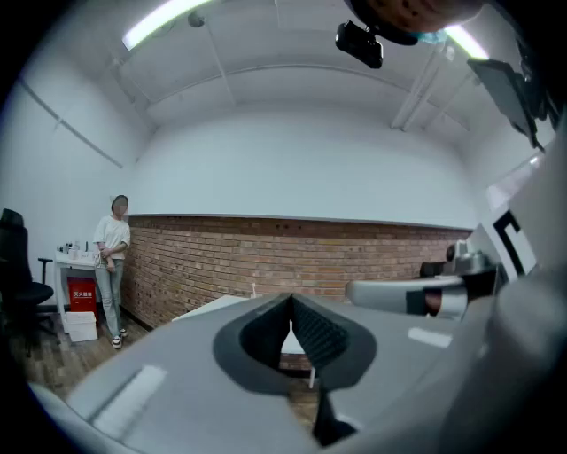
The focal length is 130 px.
nearer of the point at (322,108) and the point at (288,280) ... point at (288,280)
closer to viewer the point at (271,141) vs the point at (400,214) ... point at (400,214)
lens-to-point at (276,127) distance (m) ... 1.24
viewer distance to the point at (276,280) (m) ... 1.01
the point at (401,176) z-depth (m) ... 1.04
distance from the point at (288,280) to the point at (276,280) (m) ... 0.09
